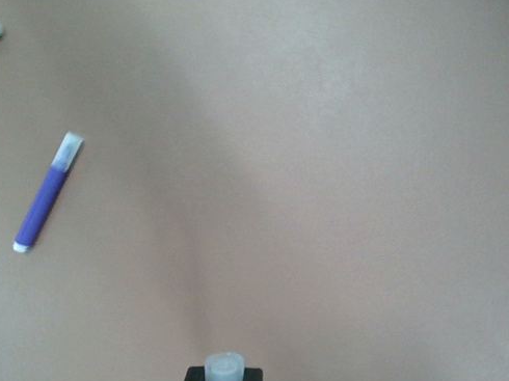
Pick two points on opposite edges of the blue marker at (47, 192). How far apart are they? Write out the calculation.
Real size ≈ 13.4 cm
Edge pixels: (19, 251), (76, 134)
Size in the image = √((76 - 19)² + (251 - 134)²) = 130 px
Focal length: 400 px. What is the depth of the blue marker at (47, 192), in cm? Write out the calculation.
Depth = focal length × real size / size in the image = 400 × 13.4 / 130 = 41.2 cm
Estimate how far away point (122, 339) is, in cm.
39.3
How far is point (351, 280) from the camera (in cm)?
33.3
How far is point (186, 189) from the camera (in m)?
0.367
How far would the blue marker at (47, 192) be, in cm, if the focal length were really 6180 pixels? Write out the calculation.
Depth = focal length × real size / size in the image = 6180 × 13.4 / 130 = 637.0 cm
